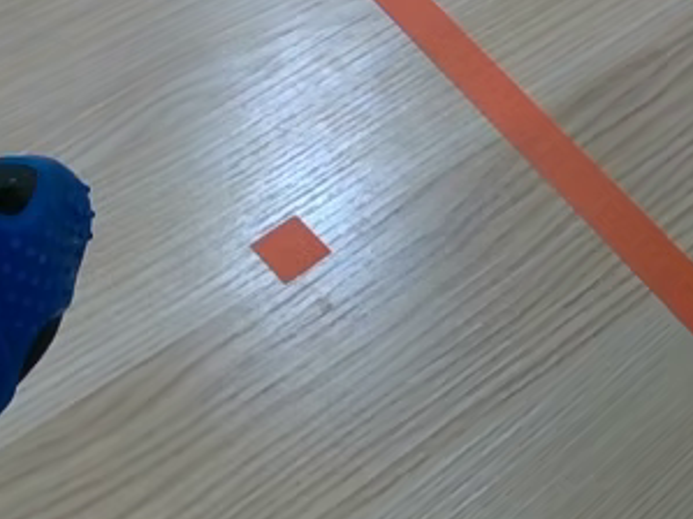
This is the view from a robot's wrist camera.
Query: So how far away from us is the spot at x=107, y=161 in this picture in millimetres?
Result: 330 millimetres
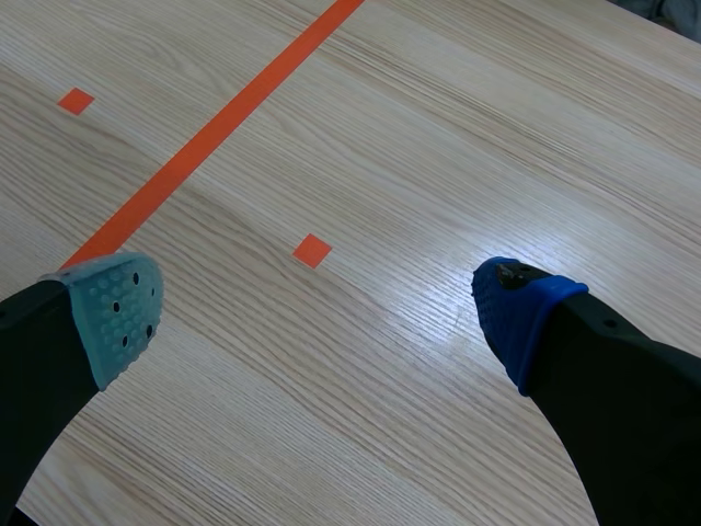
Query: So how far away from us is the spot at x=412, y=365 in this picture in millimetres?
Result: 274 millimetres
